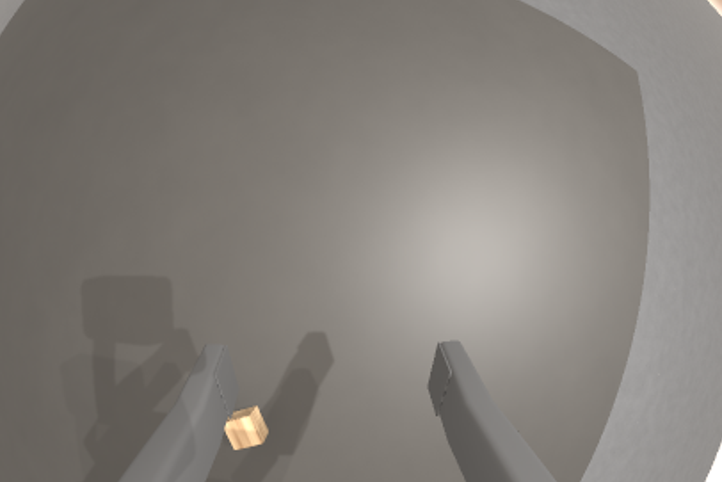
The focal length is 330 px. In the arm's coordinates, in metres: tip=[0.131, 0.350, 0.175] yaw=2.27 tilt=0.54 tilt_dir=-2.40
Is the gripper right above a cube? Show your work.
Cube: pixel (246, 427)
Where the gripper would land: (337, 332)
Offset right in the picture ≈ -0.061 m
Offset up in the picture ≈ -0.063 m
Picture right, in the arm's axes = (cos(yaw), sin(yaw)) = (cos(2.27), sin(2.27)) = (-0.644, 0.765)
Picture up, in the arm's axes = (-sin(yaw), cos(yaw)) = (-0.765, -0.644)
Move = offset right · picture right + offset up · picture up = -0.061 · (-0.644, 0.765) + (-0.063) · (-0.765, -0.644) = (0.087, -0.006) m
New position = tip + move = (0.131, 0.350) + (0.087, -0.006) = (0.218, 0.344) m
Distance to move = √(0.087² + (-0.006)²) = 0.087 m
Lined up (within 0.02 m)? 0.087 ≥ 0.02, so no
